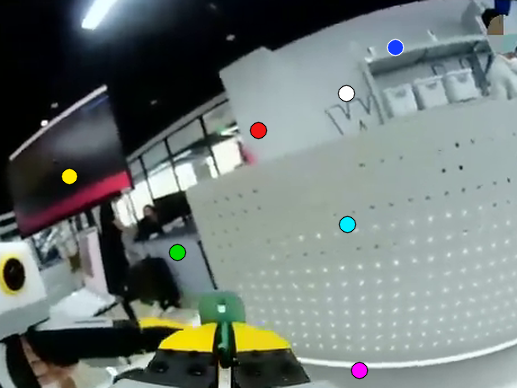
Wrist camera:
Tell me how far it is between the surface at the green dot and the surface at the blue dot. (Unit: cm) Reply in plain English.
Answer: The actual distance between the surface at the green dot and the surface at the blue dot is close to 337 centimetres.
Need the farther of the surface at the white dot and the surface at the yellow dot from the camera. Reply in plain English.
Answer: Between the surface at the white dot and the surface at the yellow dot, the object deeper in the scene is the surface at the white dot.
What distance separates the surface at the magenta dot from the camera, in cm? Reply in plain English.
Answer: The surface at the magenta dot sits 30 centimetres from the camera.
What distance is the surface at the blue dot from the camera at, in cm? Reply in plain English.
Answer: The surface at the blue dot has a depth from the camera of 197 centimetres.
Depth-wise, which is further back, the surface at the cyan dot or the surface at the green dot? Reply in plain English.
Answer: Of the surface at the cyan dot and the surface at the green dot, the camera is farther from the surface at the green dot.
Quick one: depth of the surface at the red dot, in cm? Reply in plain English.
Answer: The photo places the surface at the red dot at a depth of 290 centimetres.
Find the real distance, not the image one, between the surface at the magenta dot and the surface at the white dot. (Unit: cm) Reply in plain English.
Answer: The actual distance between the surface at the magenta dot and the surface at the white dot is close to 266 centimetres.
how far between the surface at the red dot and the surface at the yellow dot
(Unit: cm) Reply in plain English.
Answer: From the surface at the red dot to the surface at the yellow dot it is 251 centimetres.
